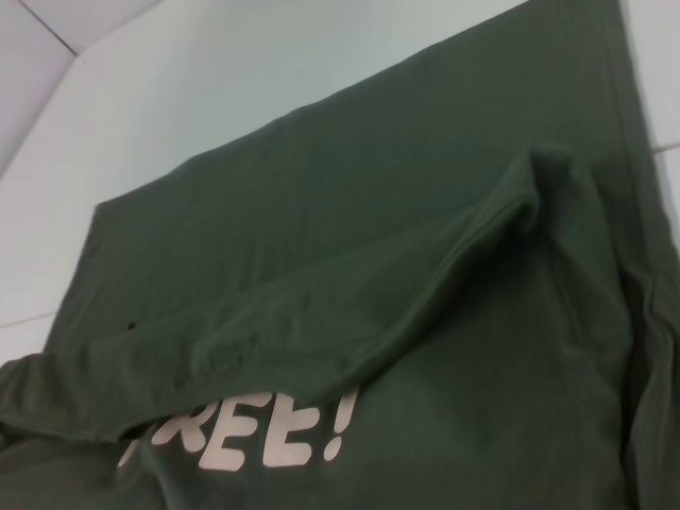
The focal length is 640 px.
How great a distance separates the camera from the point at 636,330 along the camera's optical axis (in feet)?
0.955

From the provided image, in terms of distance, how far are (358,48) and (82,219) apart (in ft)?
1.151

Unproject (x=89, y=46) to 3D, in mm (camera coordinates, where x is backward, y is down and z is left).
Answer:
(-1070, -347, 423)

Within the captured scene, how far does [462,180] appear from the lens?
1.339ft

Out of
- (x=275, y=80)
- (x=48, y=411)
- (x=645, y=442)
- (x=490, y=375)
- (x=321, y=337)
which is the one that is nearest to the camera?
(x=645, y=442)

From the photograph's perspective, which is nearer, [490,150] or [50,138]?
[490,150]

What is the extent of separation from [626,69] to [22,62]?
934 millimetres

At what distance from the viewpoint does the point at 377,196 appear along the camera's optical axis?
1.464 ft

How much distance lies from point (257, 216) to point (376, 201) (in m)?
0.117

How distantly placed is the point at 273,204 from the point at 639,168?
0.897 feet

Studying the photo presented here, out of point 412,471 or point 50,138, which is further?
point 50,138

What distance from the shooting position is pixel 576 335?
30.2 cm

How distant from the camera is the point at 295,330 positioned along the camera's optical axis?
0.411 m

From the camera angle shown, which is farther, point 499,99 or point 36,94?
point 36,94

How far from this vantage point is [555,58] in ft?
1.404

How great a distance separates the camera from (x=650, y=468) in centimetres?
25.4

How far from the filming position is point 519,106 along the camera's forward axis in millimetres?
419

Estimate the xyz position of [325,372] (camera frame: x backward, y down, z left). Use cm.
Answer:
(-37.5, 6.7, 1.2)

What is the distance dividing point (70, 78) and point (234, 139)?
1.838ft

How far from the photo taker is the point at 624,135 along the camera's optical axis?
358 mm

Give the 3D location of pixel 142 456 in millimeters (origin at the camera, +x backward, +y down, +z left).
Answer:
(-423, 130, 133)

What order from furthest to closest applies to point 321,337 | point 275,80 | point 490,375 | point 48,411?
point 275,80
point 48,411
point 321,337
point 490,375

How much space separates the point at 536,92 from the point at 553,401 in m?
0.216
